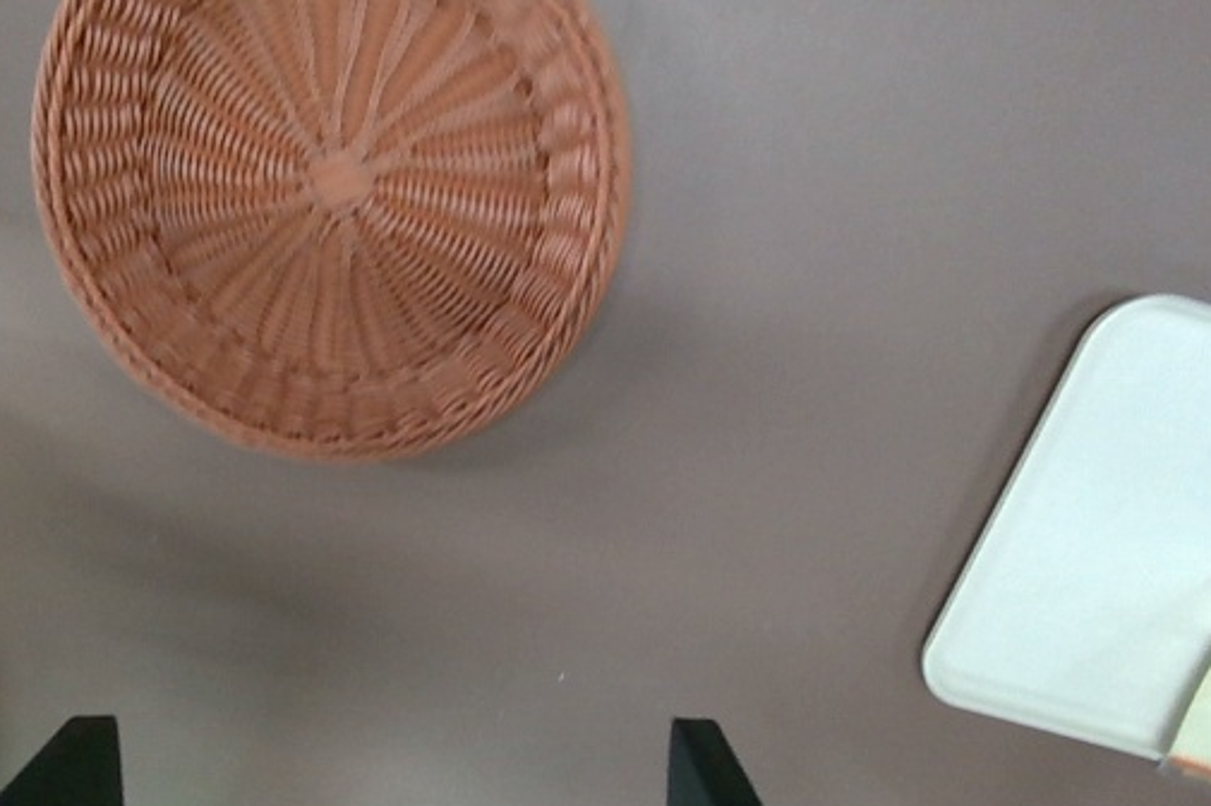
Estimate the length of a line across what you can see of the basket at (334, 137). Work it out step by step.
Real size ≈ 28.7 cm
Edge pixels: (34, 153), (627, 153)
Size in the image = 627 − 34 = 593 px
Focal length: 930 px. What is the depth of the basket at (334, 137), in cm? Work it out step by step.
Distance = focal length × real size ÷ size in the image = 930 × 28.7 ÷ 593 = 45.0 cm
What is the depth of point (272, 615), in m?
0.595
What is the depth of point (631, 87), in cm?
47.5
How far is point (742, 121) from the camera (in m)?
0.477
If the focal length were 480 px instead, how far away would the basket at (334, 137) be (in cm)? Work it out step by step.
Distance = focal length × real size ÷ size in the image = 480 × 28.7 ÷ 593 = 23.2 cm
